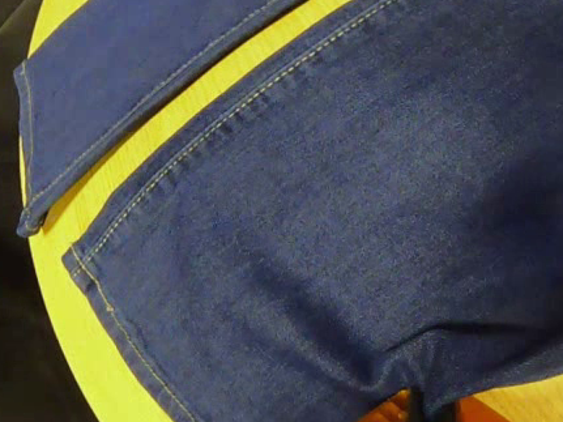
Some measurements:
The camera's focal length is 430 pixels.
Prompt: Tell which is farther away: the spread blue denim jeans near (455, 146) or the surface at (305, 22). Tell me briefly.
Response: The farther one is the surface at (305, 22).

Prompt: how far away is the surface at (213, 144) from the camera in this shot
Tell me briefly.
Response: It's 16.9cm away.

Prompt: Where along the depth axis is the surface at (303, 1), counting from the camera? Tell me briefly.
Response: Its depth is about 17.5cm.

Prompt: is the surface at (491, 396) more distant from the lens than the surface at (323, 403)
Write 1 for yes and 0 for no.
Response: 0

